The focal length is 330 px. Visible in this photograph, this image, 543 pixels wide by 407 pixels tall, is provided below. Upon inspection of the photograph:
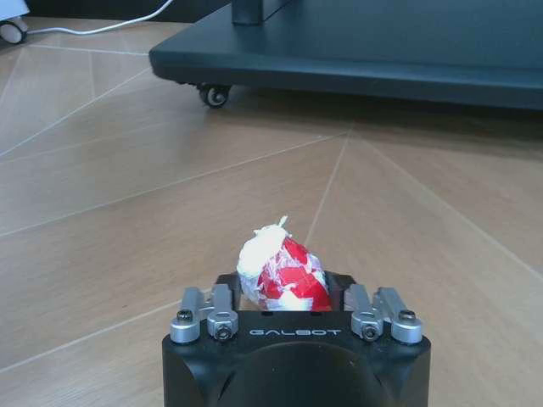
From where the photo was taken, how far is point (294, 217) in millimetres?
288

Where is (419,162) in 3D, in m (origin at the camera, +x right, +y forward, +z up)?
(0.155, 0.336, 0.045)

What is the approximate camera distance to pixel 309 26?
0.424 meters

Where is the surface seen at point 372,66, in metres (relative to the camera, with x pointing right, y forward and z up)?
(0.102, 0.320, 0.136)

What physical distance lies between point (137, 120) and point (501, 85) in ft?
1.347

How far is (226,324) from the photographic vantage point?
0.129 m

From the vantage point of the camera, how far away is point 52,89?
55.3 centimetres

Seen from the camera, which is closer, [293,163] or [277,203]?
[277,203]

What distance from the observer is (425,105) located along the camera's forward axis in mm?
421

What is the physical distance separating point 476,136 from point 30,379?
0.447 m

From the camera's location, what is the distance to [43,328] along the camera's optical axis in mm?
224

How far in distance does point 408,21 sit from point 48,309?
1.602ft

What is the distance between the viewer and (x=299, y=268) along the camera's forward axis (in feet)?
0.597

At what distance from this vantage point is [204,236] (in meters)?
0.279

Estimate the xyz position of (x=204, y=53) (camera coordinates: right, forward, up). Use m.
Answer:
(-0.071, 0.374, 0.173)

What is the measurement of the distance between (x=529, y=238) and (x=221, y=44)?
1.199 feet

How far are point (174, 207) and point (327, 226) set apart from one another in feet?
0.463

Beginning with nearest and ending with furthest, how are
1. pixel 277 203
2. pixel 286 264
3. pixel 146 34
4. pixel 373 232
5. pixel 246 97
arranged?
pixel 286 264, pixel 373 232, pixel 277 203, pixel 246 97, pixel 146 34

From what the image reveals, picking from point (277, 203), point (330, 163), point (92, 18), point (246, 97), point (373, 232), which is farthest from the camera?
point (92, 18)

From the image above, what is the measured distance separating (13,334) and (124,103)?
1.193 feet

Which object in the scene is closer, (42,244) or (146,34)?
(42,244)

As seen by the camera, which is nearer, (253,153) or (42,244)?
(42,244)

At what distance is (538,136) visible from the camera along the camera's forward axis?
356 millimetres
